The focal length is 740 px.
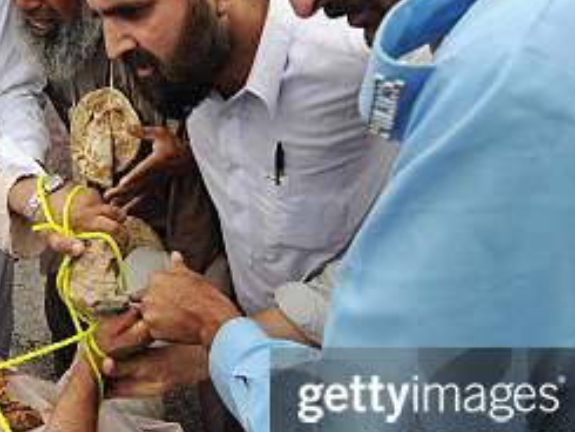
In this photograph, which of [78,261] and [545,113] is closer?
[545,113]

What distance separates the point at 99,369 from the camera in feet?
5.81

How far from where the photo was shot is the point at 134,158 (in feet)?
7.19

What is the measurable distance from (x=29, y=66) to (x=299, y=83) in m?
1.18

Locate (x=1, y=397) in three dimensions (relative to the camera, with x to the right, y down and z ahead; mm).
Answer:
(-811, 518, 1964)

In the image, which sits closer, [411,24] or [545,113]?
[545,113]

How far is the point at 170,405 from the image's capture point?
3.15m

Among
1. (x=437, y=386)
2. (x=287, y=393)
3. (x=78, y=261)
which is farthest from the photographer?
(x=78, y=261)

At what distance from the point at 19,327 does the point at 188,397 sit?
1.21 metres

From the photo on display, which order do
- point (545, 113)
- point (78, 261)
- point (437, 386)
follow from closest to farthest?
point (545, 113) < point (437, 386) < point (78, 261)

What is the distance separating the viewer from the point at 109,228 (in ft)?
6.42

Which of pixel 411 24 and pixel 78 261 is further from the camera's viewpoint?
pixel 78 261

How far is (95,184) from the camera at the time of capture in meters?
2.13

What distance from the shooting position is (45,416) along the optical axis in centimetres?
200

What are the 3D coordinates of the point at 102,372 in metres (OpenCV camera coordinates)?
(-0.46, 0.39, 1.77)

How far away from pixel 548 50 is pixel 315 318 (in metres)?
1.15

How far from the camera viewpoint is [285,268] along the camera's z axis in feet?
7.38

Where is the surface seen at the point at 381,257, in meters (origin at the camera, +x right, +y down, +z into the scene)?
(0.10, 0.05, 0.90)

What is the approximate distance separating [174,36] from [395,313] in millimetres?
1295

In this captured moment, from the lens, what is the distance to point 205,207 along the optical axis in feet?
8.39

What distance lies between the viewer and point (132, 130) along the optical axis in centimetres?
215

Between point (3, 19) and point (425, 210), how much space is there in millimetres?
2253

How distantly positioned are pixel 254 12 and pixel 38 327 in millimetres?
2463
